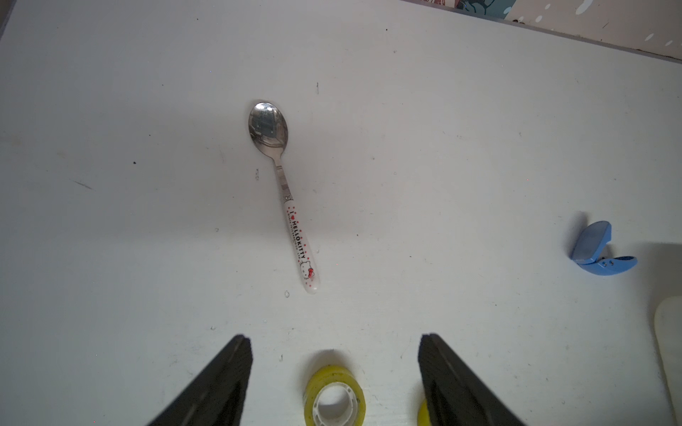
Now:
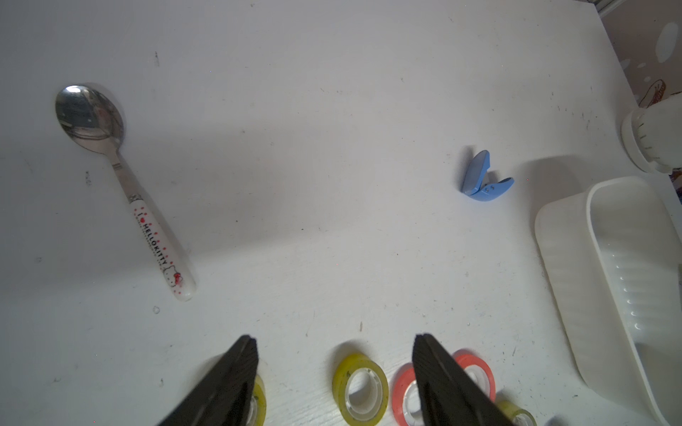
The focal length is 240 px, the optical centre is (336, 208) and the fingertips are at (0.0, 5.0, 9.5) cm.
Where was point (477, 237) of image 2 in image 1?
[583, 311]
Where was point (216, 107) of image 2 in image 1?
[355, 134]
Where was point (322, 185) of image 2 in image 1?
[433, 220]
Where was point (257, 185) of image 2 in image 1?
[378, 207]
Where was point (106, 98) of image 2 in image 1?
[283, 116]
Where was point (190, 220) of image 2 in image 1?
[323, 226]
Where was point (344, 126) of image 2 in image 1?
[459, 169]
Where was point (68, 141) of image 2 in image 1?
[249, 143]
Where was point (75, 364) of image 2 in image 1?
[225, 320]
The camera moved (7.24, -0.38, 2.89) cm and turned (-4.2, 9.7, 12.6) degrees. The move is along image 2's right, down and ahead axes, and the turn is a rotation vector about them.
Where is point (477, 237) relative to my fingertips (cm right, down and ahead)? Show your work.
Match in image 1: (583, 311)
Lens distortion: small
Without the rotation = (583, 311) rotated by (4.2, -9.7, -12.6) degrees = (519, 235)
Shift in x = 519 - 477 = 42 px
Pixels from centre = 519 - 336 = 183 px
Depth = (focal length * move right - pixels from centre * move ahead) / shift = (240 * 7.24 - 183 * 2.89) / 42 = (1737.6 - 528.87) / 42 = 1208.73 / 42 = 28.8 cm
Right of the camera ≈ 16.9 cm
Down from the camera ≈ 3.3 cm
From the fingertips = (right, down, depth) - fingertips = (16.9, 3.3, 28.8) - (0.0, 5.0, 9.5) = (16.9, -1.7, 19.3) cm
Is that point where the fingertips would close? no
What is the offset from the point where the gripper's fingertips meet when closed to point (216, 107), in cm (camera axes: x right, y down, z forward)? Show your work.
Match in image 1: (355, 134)
Lens distortion: small
Without the rotation = (355, 134) rotated by (4.2, -9.7, -12.6) degrees = (295, 116)
Shift in x = 295 - 216 = 79 px
Pixels from centre = 295 - 336 = -41 px
Depth = (focal length * move right - pixels from centre * move ahead) / shift = (240 * 7.24 - (-41) * 2.89) / 79 = (1737.6 - (-118.49)) / 79 = 1856.09 / 79 = 23.5 cm
Right of the camera ≈ -11.8 cm
Down from the camera ≈ -9.3 cm
From the fingertips = (right, down, depth) - fingertips = (-11.8, -9.3, 23.5) - (0.0, 5.0, 9.5) = (-11.8, -14.3, 14.0) cm
Is that point where the fingertips would close? no
